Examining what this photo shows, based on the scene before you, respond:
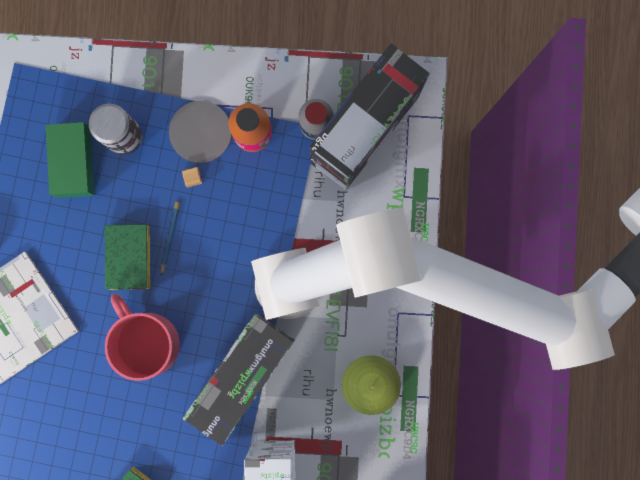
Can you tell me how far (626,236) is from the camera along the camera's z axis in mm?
2581

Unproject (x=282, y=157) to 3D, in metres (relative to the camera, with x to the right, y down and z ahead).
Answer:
(-0.053, -0.117, 1.786)

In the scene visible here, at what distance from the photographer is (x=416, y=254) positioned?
4.200 feet

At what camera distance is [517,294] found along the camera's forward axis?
1.344 m

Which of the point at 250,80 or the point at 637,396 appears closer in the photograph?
the point at 250,80

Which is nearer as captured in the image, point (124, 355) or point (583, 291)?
point (583, 291)

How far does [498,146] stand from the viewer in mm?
2157

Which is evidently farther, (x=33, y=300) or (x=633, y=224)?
(x=33, y=300)

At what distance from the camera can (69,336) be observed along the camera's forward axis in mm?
1762

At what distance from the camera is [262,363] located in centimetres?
167.5

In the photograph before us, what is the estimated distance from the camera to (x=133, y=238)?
68.78 inches

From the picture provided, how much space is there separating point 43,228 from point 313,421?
18.45 inches

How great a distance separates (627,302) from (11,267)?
85.6 centimetres

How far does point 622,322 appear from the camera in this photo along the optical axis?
2.572 m

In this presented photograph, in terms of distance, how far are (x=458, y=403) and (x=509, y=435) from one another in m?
0.690

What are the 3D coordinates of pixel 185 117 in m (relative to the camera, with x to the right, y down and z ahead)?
(-0.191, -0.174, 1.785)

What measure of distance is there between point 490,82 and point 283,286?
119.8 cm
